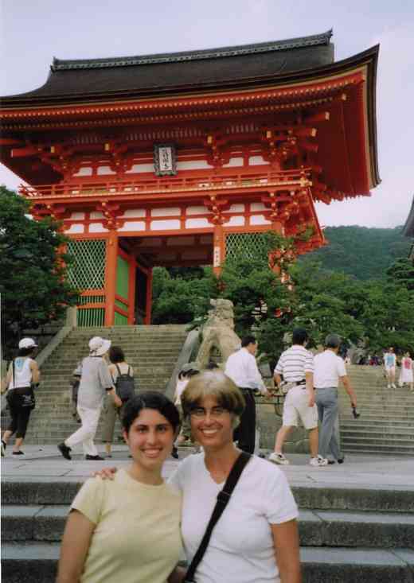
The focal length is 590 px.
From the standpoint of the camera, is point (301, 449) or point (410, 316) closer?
point (301, 449)

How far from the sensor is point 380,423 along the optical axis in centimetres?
1215

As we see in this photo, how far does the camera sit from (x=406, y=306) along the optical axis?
16250mm

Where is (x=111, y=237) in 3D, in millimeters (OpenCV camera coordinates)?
(-3033, -1711, 18609)

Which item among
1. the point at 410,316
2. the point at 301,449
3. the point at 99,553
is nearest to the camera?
the point at 99,553

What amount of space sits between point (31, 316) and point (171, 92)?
751cm

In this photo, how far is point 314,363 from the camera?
23.9 ft

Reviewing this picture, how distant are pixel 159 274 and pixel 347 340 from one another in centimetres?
2200

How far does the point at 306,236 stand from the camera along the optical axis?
1384 centimetres

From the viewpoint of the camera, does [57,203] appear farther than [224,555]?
Yes

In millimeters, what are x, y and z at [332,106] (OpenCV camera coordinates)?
(3707, -5461, 17406)

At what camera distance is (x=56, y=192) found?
19672mm

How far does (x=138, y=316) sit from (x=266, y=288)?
32.6 feet

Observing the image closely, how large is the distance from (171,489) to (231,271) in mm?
11078

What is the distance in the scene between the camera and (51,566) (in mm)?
3352

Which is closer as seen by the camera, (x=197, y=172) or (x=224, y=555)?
(x=224, y=555)

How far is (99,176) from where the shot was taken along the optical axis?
19.3 meters

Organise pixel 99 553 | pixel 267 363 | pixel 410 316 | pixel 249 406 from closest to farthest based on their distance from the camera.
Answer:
pixel 99 553 → pixel 249 406 → pixel 267 363 → pixel 410 316

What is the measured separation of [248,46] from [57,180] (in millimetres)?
9259

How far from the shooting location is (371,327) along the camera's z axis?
568 inches

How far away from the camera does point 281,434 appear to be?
6.95 meters

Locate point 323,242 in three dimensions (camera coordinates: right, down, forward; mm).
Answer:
(4290, -1786, 21656)

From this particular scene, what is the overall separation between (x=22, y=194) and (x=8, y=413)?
8.48m
